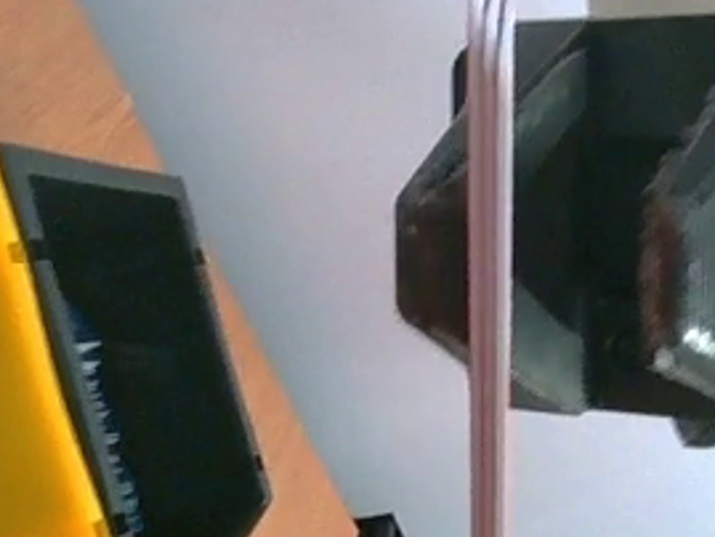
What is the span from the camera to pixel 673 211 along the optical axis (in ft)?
0.334

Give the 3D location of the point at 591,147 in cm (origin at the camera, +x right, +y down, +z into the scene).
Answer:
(4.1, -2.1, 17.9)

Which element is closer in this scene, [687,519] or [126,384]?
[126,384]

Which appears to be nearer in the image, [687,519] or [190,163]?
[190,163]

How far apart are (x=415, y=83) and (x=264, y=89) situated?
90 millimetres

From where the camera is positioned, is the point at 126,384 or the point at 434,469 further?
the point at 434,469

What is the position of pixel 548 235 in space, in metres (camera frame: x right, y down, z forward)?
(0.032, -0.005, 0.171)

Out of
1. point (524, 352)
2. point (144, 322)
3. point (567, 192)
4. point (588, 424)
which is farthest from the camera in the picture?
point (588, 424)

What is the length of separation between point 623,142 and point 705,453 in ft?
1.918

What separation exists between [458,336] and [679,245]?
29 mm

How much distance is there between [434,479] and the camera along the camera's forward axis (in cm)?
76.6

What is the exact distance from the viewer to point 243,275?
27.59 inches

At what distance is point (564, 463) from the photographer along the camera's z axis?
73.4cm

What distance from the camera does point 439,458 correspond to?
29.76 inches

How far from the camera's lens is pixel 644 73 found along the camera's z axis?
6.85 inches

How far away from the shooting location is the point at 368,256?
0.684 metres

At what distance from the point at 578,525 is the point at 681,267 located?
699 millimetres

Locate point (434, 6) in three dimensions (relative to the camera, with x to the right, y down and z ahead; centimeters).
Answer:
(4.5, -14.7, 60.5)

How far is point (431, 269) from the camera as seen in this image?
11.9 cm

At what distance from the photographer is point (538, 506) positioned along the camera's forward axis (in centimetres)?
75.7

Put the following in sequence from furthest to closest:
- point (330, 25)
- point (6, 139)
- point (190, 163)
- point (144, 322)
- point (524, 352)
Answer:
point (190, 163) > point (330, 25) > point (6, 139) > point (144, 322) > point (524, 352)

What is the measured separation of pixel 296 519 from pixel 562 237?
0.496 metres

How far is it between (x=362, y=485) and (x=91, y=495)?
18.64 inches
